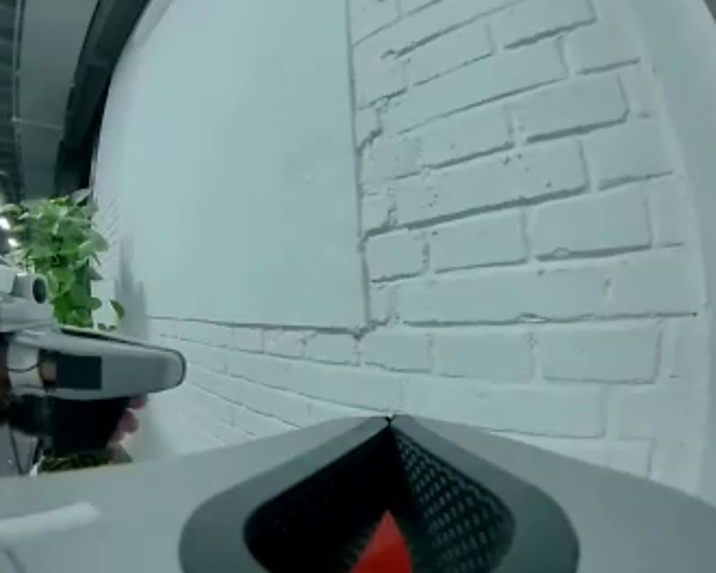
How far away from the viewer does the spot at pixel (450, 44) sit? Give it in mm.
336 mm
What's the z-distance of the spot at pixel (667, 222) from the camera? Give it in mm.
216 mm
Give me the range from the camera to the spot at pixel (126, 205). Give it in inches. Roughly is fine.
55 in
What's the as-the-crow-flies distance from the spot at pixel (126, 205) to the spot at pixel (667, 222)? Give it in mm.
1853 mm
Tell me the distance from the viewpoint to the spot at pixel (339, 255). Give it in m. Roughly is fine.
0.47 m
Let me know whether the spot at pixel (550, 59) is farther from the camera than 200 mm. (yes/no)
Yes
